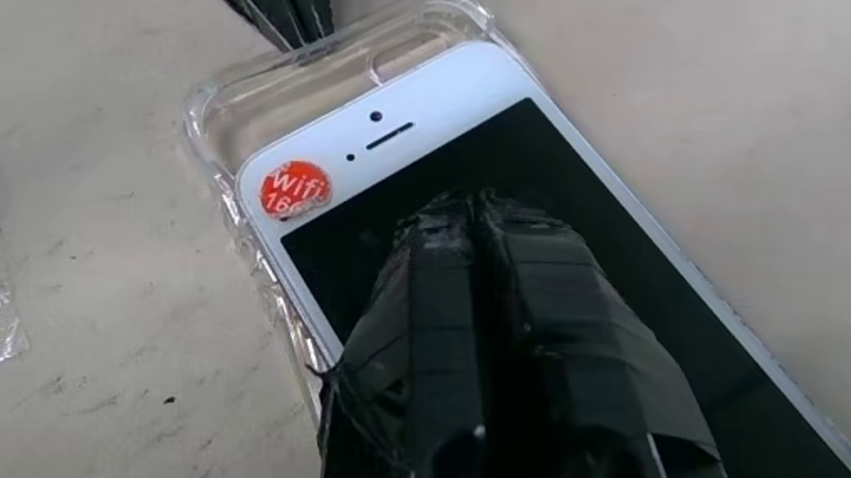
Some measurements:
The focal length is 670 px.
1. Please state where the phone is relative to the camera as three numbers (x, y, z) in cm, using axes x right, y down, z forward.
(1.2, -1.0, 11.9)
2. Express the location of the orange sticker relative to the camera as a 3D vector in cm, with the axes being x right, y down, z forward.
(-1.8, 0.3, 11.3)
